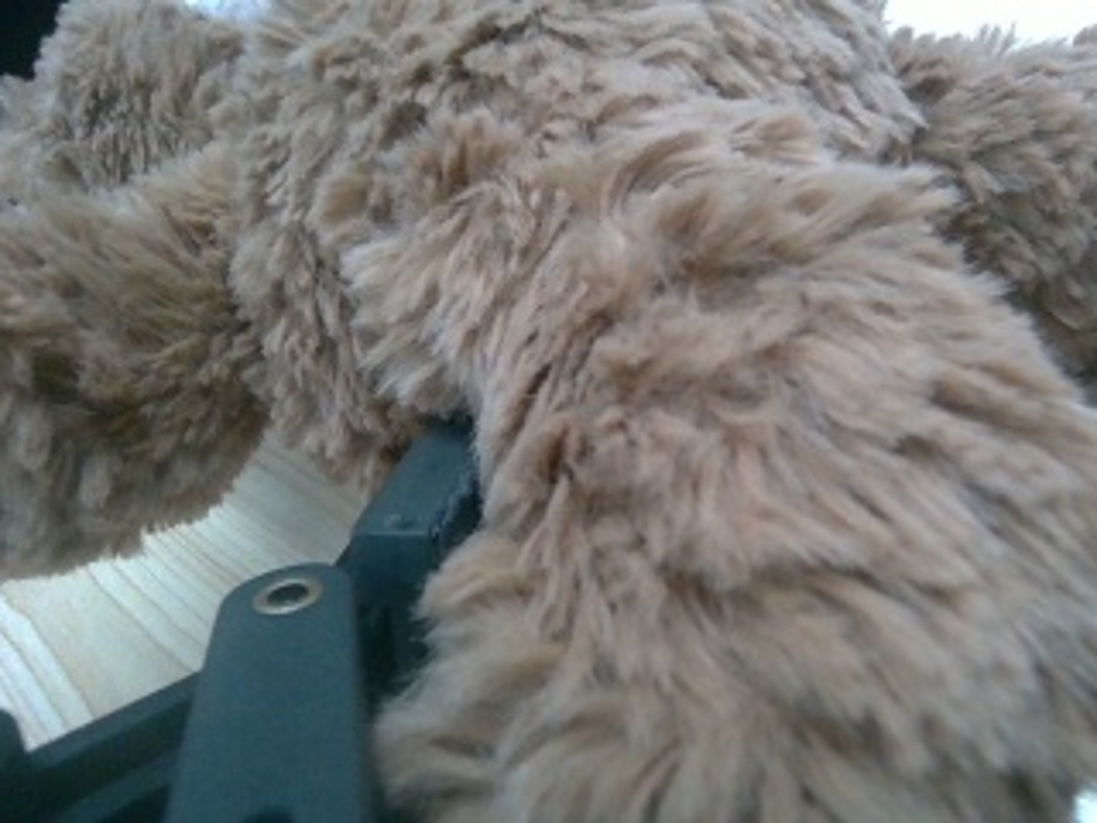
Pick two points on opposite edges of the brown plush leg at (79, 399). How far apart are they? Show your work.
Real size ≈ 5.1 cm
Edges: (63, 198), (93, 557)
Size in pixels = √((93 − 63)² + (557 − 198)²) = 360 px
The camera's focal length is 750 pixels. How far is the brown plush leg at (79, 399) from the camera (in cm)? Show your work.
Distance from the camera = focal length × real size / size in pixels = 750 × 5.1 / 360 = 10.6 cm
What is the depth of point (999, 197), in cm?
11.5
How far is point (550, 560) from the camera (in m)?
0.064
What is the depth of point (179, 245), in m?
0.108
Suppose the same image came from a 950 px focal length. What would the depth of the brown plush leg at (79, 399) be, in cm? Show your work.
Distance from the camera = focal length × real size / size in pixels = 950 × 5.1 / 360 = 13.5 cm
